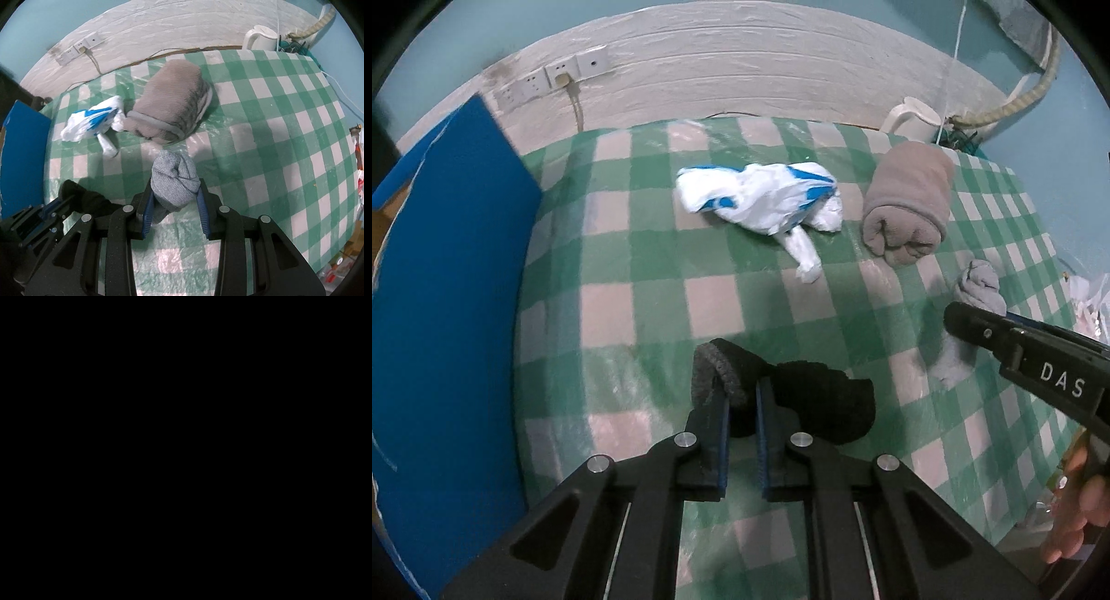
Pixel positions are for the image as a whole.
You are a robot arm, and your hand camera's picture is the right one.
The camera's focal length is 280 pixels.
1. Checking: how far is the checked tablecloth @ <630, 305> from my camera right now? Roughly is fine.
15 centimeters
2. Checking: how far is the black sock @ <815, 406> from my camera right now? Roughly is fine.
12 centimeters
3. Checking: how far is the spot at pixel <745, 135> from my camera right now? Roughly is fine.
19 centimeters
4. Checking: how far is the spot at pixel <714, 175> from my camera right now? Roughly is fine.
15 centimeters
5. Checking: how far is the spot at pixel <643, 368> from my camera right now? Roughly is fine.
14 centimeters
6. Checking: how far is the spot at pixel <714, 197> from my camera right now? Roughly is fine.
14 centimeters
